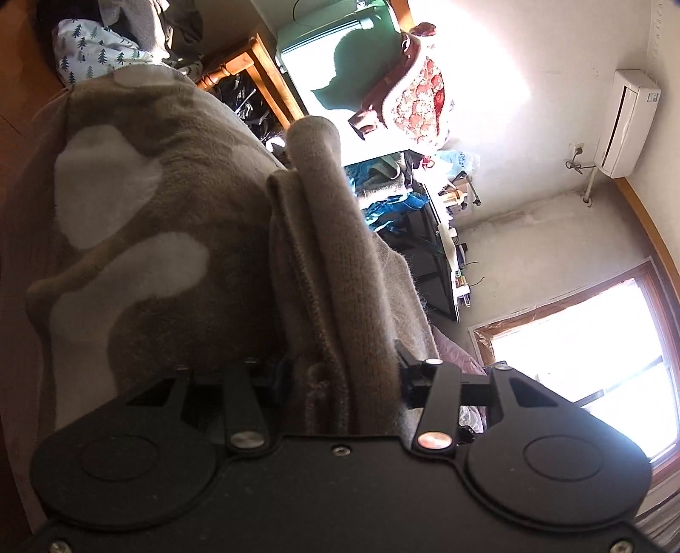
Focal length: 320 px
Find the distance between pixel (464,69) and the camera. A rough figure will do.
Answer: Around 105 cm.
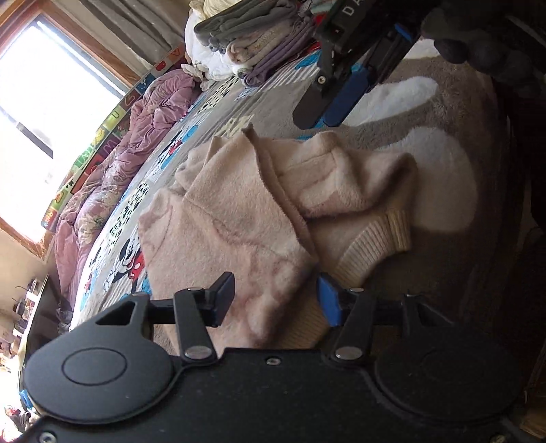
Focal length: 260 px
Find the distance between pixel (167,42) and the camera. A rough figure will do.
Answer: Around 142 cm.
